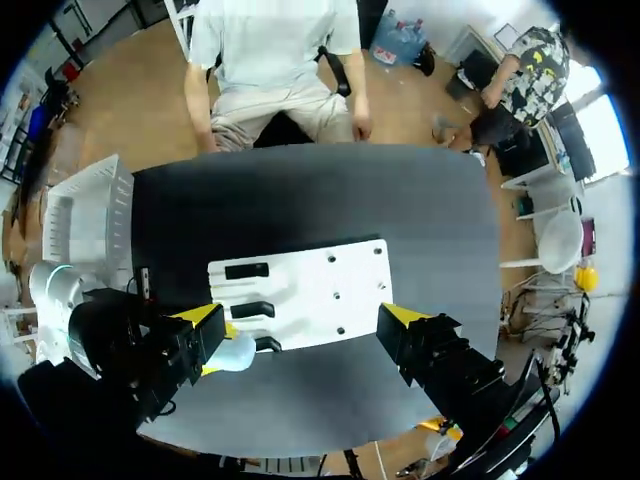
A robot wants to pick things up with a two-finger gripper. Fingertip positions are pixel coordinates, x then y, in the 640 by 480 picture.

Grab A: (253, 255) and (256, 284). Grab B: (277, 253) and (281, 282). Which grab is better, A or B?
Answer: A

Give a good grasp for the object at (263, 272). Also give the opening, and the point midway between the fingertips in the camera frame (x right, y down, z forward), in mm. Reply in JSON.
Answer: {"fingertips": [[247, 257], [250, 284]], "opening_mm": 42, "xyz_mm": [-91, 57, 312]}

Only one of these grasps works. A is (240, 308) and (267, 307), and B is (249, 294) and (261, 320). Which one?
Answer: B

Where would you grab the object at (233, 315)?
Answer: [[252, 295], [256, 321]]

